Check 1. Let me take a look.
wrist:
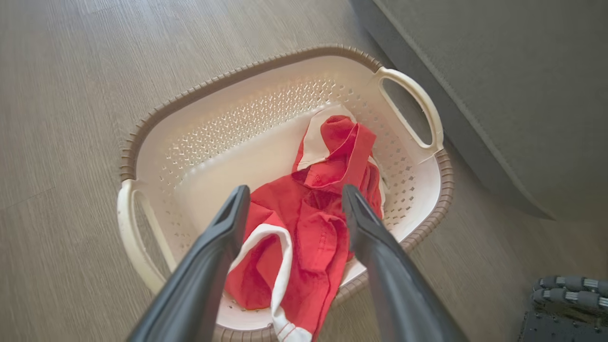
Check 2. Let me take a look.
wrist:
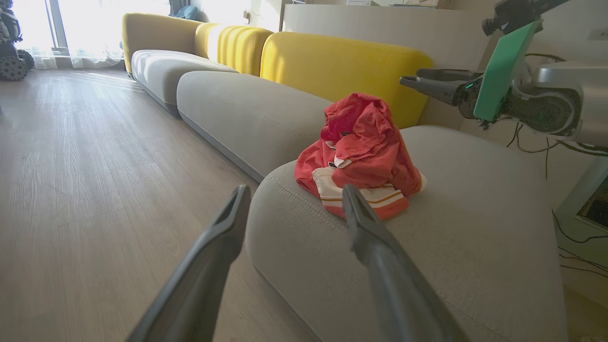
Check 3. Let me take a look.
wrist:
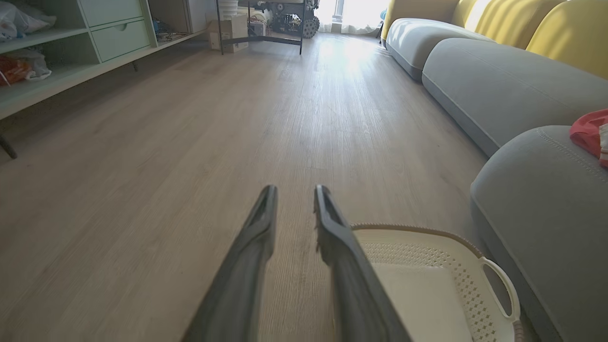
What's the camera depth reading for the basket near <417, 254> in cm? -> 50.0cm
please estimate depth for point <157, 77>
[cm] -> 151.5cm
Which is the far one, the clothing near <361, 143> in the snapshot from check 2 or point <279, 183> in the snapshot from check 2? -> Point <279, 183> in the snapshot from check 2
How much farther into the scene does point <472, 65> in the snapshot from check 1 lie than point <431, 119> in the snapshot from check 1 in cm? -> 3.9cm
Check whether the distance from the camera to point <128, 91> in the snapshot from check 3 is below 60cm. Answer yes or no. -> No
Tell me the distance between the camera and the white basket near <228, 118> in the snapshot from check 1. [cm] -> 28.1cm
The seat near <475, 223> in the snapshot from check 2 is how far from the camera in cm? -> 40.9cm
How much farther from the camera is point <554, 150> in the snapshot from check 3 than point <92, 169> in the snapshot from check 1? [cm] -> 10.5cm
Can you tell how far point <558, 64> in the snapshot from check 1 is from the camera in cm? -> 21.3cm
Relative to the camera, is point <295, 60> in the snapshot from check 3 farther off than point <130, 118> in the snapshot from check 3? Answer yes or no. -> Yes
